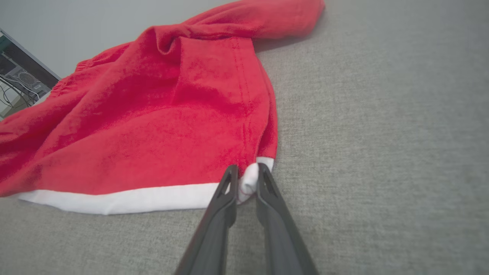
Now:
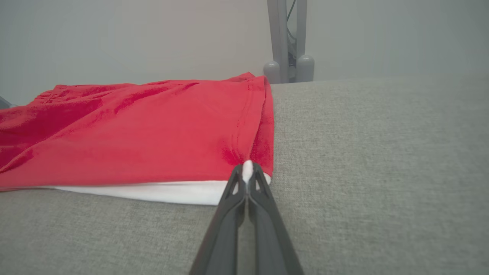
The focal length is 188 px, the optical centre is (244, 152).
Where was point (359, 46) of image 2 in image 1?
out of view
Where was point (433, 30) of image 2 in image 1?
out of view
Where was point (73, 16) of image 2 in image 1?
out of view
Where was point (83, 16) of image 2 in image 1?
out of view
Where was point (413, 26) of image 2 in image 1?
out of view
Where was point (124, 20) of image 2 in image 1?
out of view
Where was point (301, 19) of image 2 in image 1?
out of view
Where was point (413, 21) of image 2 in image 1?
out of view
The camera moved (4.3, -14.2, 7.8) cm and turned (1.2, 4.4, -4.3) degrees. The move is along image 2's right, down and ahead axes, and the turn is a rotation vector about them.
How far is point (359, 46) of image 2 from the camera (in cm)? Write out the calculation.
Match in image 1: out of view, so can't triangulate
Depth by eye ≈ 37.1 cm
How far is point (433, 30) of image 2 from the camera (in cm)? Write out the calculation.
Match in image 1: out of view, so can't triangulate
Depth by eye ≈ 33.8 cm
